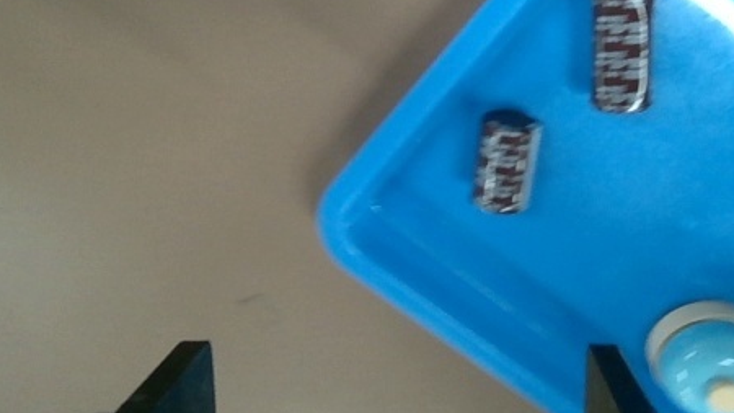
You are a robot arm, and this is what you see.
On which side, left or right, of the fingers is the capacitors? Right.
The bells is on the left or the right of the end effector? Right.
what depth is the capacitors at
Roughly is fine. Approx. 31 cm.
Is the bells beyond where the jaws end up after a 11 cm advance along their pointing direction? Yes.
As viewed from the wrist camera, by how much is the capacitors above or below the gripper's line? Roughly is fine. 4 cm up.
